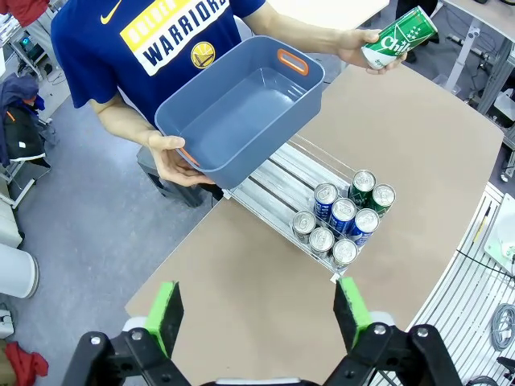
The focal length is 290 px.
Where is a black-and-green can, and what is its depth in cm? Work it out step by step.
Location: (364, 181)
Opposite edges: (350, 183), (371, 191)
Size in pixels = √((371 − 350)² + (191 − 183)²) = 22 px
Real size ≈ 4.7 cm
Distance from the camera = focal length × real size / size in pixels = 290 × 4.7 / 22 = 62.0 cm
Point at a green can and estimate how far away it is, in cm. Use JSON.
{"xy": [412, 28], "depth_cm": 35.2}
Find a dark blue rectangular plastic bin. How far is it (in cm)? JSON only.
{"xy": [245, 104], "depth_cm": 58.6}
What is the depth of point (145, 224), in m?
1.813
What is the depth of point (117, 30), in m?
0.447
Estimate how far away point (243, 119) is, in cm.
57.3
